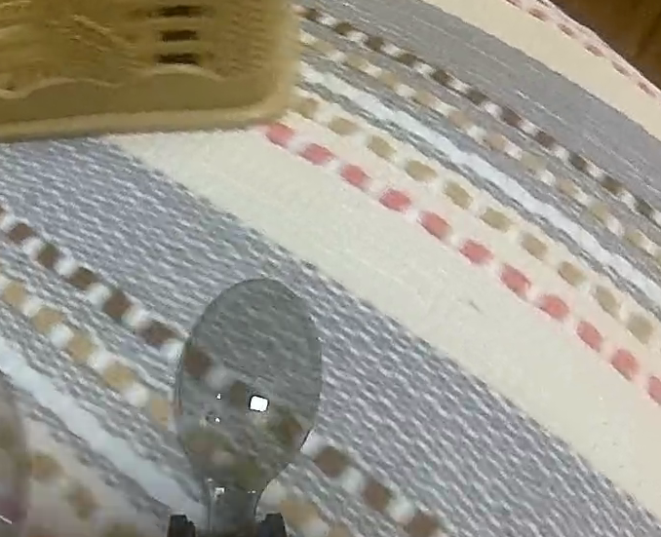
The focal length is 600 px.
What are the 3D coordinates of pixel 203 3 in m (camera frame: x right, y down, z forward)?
(-0.029, -0.068, 0.139)

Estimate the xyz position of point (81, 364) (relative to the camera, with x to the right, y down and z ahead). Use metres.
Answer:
(-0.061, 0.022, 0.137)

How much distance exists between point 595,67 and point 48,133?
19.9cm

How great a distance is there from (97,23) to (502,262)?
0.12 m

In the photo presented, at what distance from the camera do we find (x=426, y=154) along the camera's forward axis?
0.18 metres

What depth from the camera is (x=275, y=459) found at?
5.16 inches

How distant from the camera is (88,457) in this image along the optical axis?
12.6 cm

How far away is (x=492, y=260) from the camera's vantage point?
0.536 ft

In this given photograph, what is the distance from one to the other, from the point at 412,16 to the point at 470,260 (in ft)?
0.35

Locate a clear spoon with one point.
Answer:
[246, 385]

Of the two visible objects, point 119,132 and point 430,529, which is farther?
point 119,132

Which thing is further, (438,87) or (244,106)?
(438,87)

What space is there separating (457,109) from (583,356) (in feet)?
0.28

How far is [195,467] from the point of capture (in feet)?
0.42

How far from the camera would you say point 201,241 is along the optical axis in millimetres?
156

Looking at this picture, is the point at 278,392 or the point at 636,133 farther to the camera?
the point at 636,133

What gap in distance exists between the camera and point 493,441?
0.456 feet

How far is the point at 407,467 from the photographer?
134 mm
